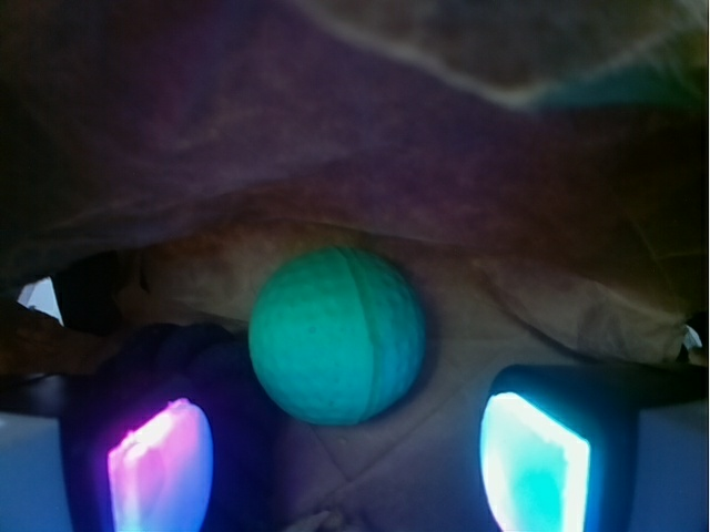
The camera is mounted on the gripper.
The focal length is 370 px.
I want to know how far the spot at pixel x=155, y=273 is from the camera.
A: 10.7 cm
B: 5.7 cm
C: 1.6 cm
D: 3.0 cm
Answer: A
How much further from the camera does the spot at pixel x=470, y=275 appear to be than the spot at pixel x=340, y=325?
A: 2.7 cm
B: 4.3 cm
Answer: A
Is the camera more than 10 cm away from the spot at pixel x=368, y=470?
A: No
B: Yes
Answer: A
